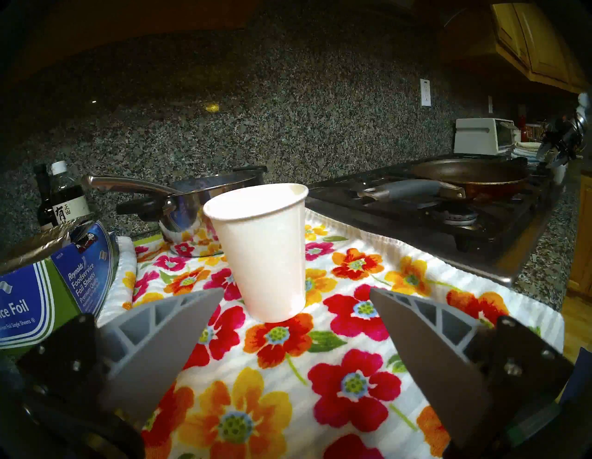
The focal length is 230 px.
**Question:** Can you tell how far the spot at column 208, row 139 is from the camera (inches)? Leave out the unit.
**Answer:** 20.9

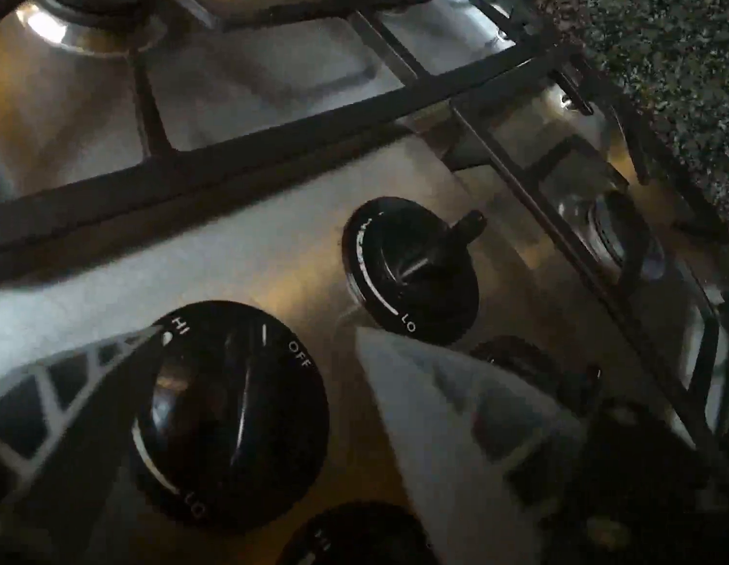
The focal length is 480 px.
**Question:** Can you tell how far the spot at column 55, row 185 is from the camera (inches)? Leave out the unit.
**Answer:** 6.0

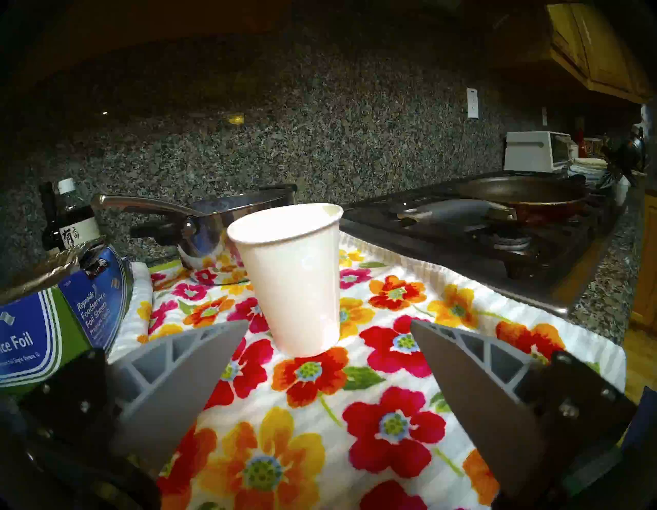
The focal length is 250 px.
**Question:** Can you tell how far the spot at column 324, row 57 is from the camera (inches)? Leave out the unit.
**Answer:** 22.3

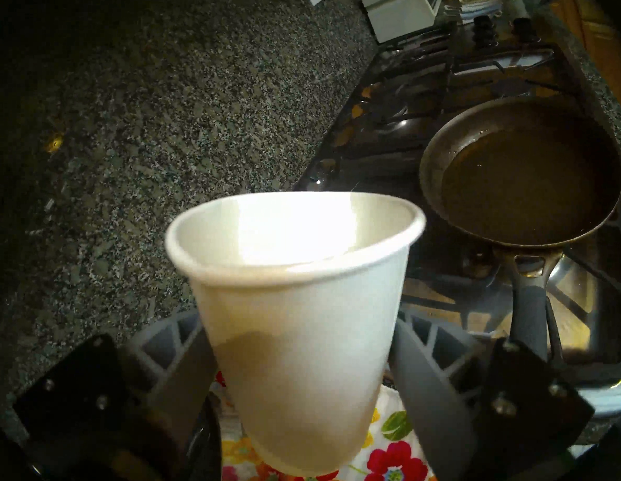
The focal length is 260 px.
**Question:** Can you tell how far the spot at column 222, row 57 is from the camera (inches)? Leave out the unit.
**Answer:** 16.3

